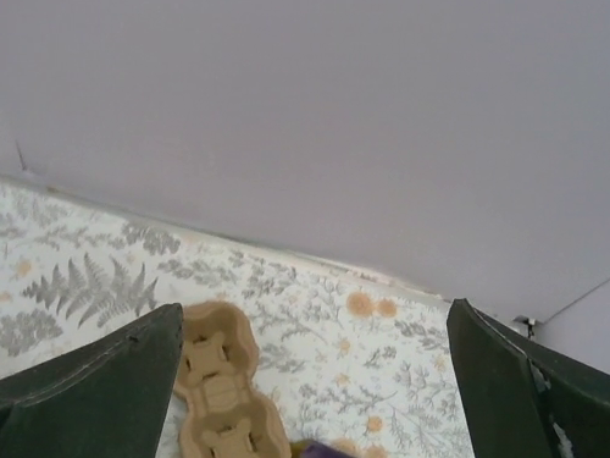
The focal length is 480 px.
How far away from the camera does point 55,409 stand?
78 millimetres

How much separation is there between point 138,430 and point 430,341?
60.4 cm

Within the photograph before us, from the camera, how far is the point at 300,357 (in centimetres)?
61.2

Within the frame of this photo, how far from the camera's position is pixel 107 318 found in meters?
0.586

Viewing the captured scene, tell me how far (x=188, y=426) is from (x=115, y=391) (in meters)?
0.423

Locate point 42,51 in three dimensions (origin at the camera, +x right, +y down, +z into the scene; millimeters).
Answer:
(-270, -182, 507)

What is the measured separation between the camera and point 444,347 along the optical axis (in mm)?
666

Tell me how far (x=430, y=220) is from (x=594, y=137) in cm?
20.3

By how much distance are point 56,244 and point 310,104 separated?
0.381 metres

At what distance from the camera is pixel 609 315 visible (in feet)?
1.973

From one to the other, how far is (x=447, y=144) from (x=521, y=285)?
0.284 metres

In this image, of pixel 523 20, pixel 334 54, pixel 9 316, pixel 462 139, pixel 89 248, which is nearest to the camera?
pixel 523 20

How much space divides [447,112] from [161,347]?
16.23 inches

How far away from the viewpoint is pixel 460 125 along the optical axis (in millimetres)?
480

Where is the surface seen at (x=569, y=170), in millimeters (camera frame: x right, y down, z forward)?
(277, -61, 495)

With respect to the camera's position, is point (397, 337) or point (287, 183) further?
point (397, 337)

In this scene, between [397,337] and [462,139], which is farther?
[397,337]

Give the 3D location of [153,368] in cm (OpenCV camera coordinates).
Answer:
(-3.9, 3.6, 12.3)

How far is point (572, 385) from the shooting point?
8.1cm

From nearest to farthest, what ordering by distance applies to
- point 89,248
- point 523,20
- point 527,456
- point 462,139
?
1. point 527,456
2. point 523,20
3. point 462,139
4. point 89,248

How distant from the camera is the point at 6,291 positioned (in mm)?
578

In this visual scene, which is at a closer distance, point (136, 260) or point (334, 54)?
point (334, 54)

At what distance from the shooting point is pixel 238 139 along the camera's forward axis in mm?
552
